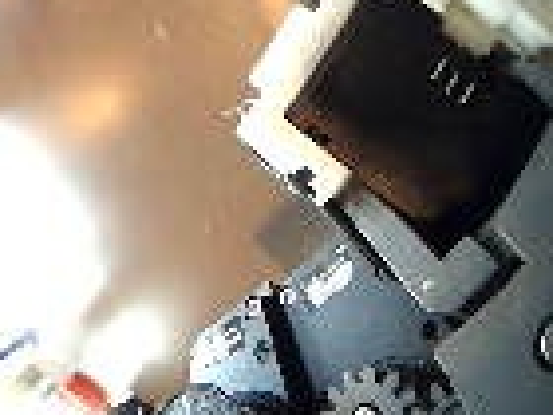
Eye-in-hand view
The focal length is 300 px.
**Question:** Give the depth of the point at (77, 183) relative to the camera. Report lengths in millimetres.
**Answer:** I'd estimate 131 millimetres.

**Question:** Need depth of the point at (270, 207) from the camera. Report lengths in millimetres.
**Answer:** About 109 millimetres.

**Question:** Let me know the depth of the point at (77, 45). Report lengths in millimetres.
**Answer:** Roughly 83 millimetres.

**Question:** How far are the point at (270, 207) and the point at (77, 45) from each other in millimetres?
**Answer:** I'd say 96 millimetres.

